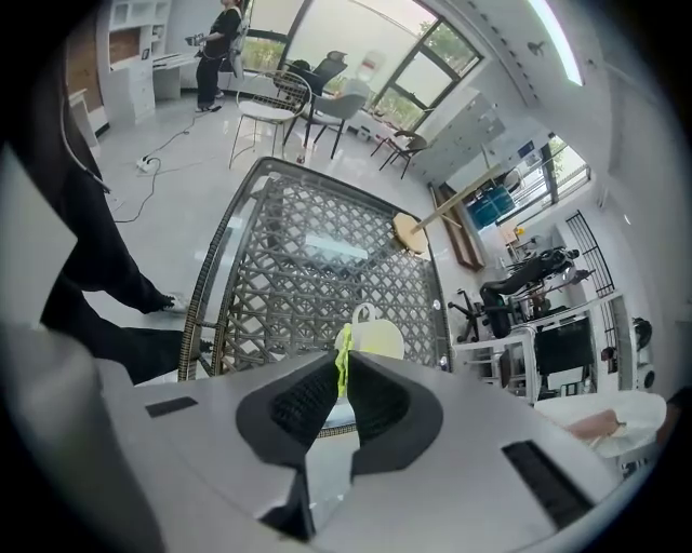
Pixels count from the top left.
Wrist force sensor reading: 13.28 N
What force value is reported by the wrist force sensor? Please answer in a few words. 13.28 N
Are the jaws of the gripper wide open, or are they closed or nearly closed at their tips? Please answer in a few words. Nearly closed at the tips
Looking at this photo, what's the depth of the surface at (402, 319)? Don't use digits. three hundred eighty-four millimetres
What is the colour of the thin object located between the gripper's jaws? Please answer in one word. Green
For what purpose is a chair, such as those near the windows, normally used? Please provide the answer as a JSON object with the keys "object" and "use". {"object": "chair", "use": "sitting"}
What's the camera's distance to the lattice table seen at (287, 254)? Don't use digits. three hundred six millimetres
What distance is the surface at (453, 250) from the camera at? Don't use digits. two thousand seventy-three millimetres
